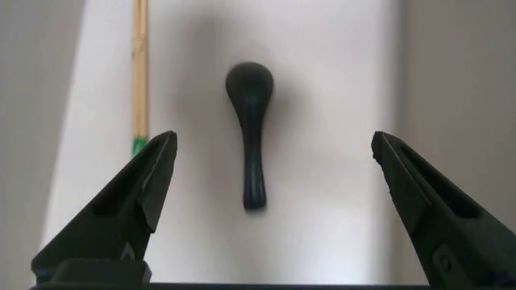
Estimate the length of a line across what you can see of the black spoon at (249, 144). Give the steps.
Real span ≈ 14.6 cm
Edge pixels: (249, 62), (249, 209)
Span in pixels = 209 − 62 = 147 px
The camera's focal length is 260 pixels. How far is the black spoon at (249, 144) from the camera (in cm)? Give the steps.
Distance = focal length × real span / span in pixels = 260 × 14.6 / 147 = 25.8 cm
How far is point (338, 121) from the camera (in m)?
0.27
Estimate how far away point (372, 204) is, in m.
0.26
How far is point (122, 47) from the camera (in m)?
0.26
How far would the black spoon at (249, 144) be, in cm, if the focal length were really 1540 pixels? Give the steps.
Distance = focal length × real span / span in pixels = 1540 × 14.6 / 147 = 153.0 cm
